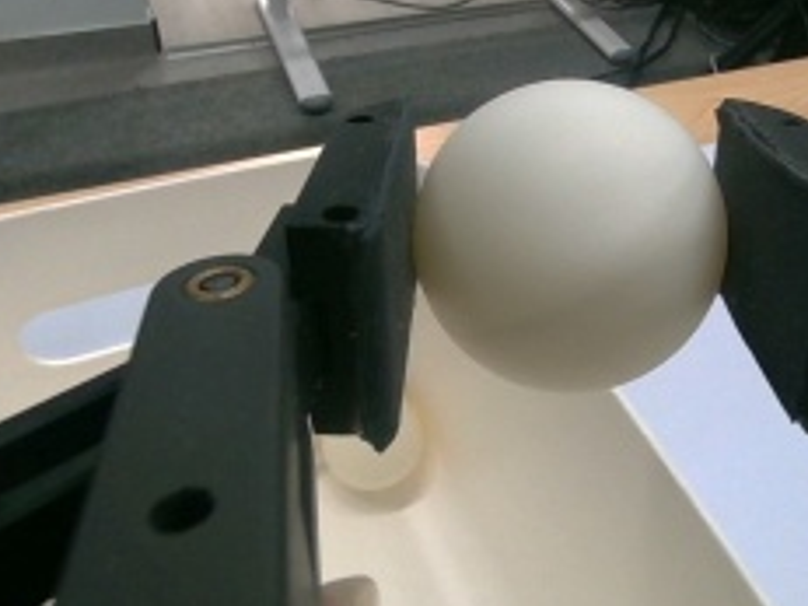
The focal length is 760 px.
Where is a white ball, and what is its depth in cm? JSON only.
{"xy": [571, 201], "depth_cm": 10.1}
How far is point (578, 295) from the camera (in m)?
0.100
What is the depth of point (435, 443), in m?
0.307
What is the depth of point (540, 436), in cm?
22.9
